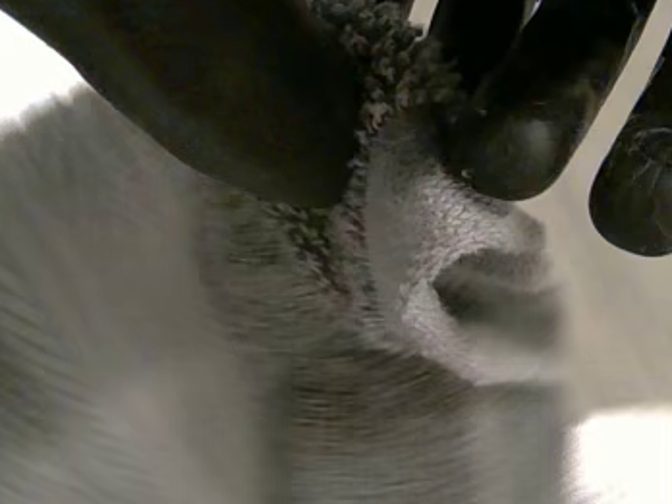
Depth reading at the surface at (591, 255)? 57.3 cm
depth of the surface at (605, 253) 56.9 cm
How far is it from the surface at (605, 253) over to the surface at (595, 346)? 7.4 cm
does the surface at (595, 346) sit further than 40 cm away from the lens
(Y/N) Y
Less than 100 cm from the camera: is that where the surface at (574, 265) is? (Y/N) Y
